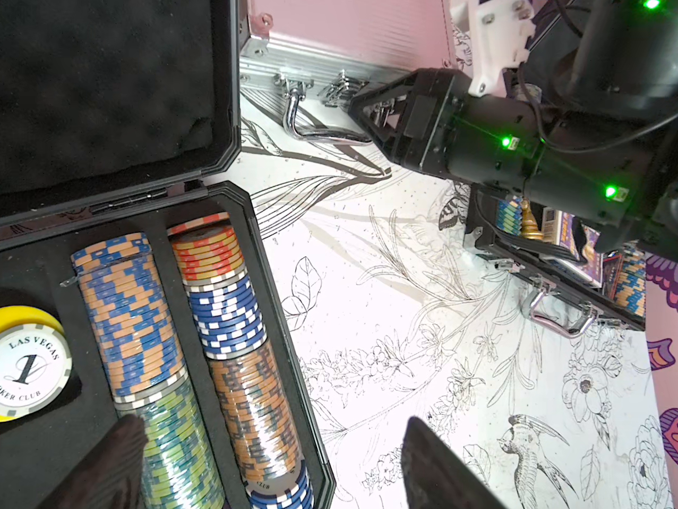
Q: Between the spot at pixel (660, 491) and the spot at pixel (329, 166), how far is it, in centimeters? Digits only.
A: 61.5
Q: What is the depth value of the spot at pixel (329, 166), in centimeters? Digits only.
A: 32.6
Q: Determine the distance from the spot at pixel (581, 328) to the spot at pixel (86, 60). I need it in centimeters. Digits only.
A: 55.7
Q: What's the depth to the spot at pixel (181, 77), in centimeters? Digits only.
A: 18.7
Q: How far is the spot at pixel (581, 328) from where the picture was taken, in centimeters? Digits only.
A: 49.3
